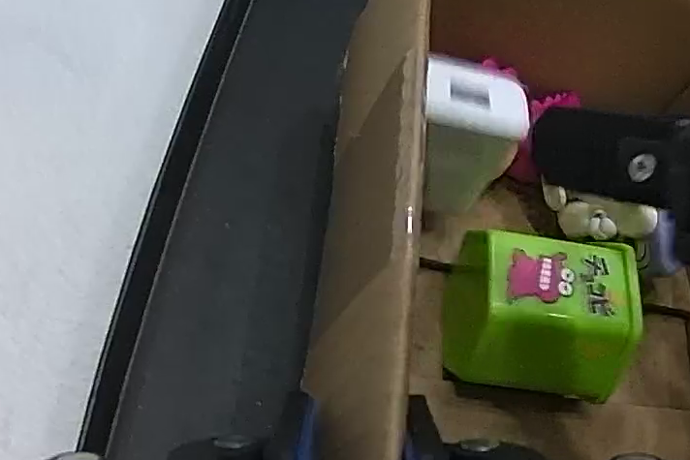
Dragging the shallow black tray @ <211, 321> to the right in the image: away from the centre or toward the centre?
Toward the centre.
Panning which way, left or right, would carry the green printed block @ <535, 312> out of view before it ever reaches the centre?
Left.
